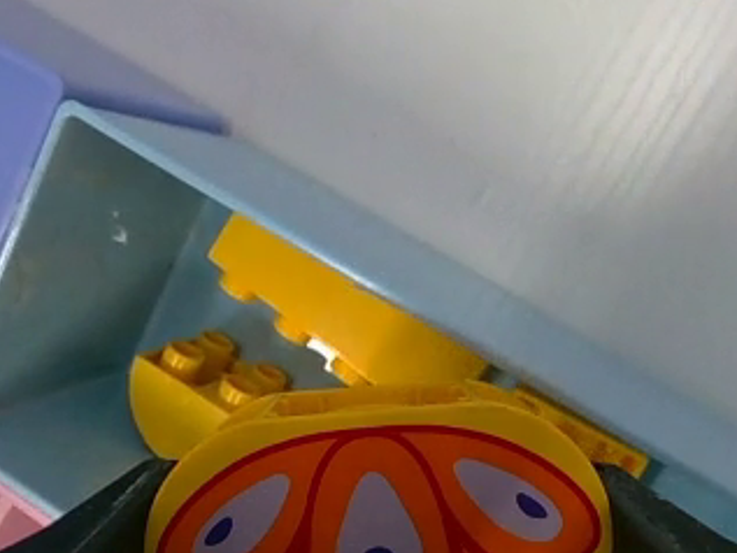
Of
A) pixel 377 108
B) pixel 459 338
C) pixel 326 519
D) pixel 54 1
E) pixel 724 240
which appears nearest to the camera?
pixel 326 519

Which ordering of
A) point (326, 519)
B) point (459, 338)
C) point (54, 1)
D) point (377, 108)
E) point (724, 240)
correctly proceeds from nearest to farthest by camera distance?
point (326, 519), point (459, 338), point (724, 240), point (377, 108), point (54, 1)

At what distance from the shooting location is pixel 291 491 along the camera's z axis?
116mm

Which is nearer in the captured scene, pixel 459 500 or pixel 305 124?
pixel 459 500

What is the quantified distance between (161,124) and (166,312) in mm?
62

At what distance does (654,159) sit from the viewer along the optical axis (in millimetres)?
207

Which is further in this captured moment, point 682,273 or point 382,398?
point 682,273

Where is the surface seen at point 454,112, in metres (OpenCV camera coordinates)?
(0.020, -0.038, 0.220)

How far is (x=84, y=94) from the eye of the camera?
0.173m

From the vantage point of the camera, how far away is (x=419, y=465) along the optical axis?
11.7 cm

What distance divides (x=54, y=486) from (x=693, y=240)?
0.482 ft

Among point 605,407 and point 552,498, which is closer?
point 552,498

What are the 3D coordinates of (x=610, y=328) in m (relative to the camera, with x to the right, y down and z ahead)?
(0.056, 0.012, 0.211)

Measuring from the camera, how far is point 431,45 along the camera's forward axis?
22.1cm

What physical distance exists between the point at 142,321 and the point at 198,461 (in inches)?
4.92

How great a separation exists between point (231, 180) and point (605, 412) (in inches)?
3.14

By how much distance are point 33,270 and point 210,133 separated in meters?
0.061

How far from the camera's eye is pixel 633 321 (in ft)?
0.688

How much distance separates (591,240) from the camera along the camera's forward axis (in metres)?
0.212

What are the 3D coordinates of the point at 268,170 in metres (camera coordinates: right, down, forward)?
(-0.022, -0.023, 0.208)

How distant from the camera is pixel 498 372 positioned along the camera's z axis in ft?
0.626

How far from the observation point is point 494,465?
11.7 cm
